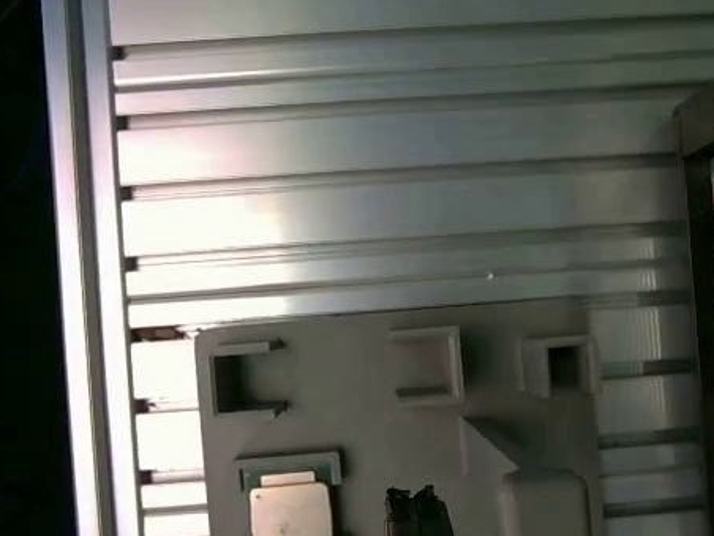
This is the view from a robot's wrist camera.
| the cpu near (293,520) observed depth | 32 cm |
| 3D dist the spot at pixel (387,285) to the spot at pixel (79,155) | 19 cm |
| the matte grey fixture plate near (509,392) distance from the cpu near (293,520) | 14 cm |
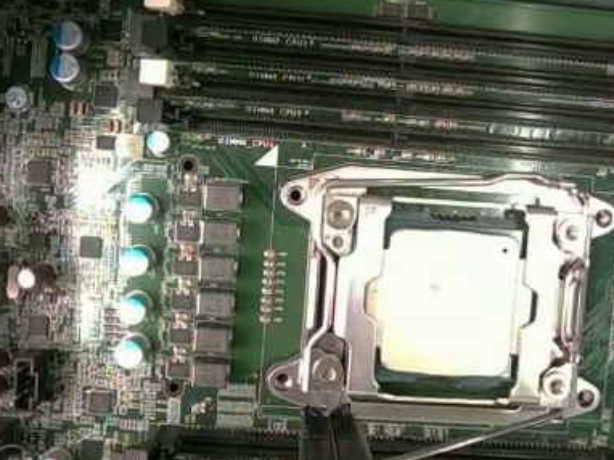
| the socket near (343,290) observed depth | 19 cm |
| 3D dist the socket near (343,290) to the spot at pixel (246,37) | 8 cm |
| the spot at pixel (127,2) distance from the cpu near (450,299) | 13 cm |
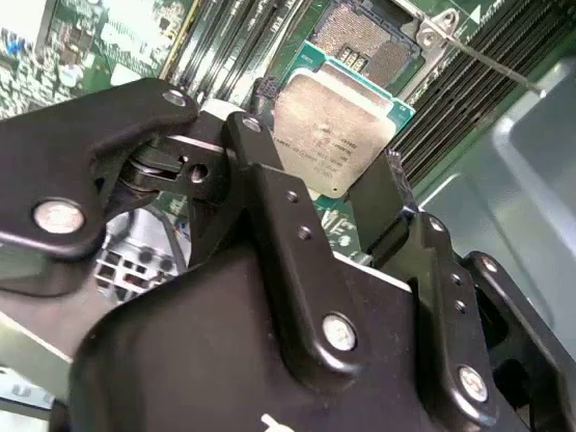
| the cpu near (334,131) observed depth | 15 cm |
| 3D dist the cpu near (334,131) to the open dark socket near (364,38) | 8 cm |
| the spot at pixel (236,359) distance from the spot at pixel (540,78) | 23 cm |
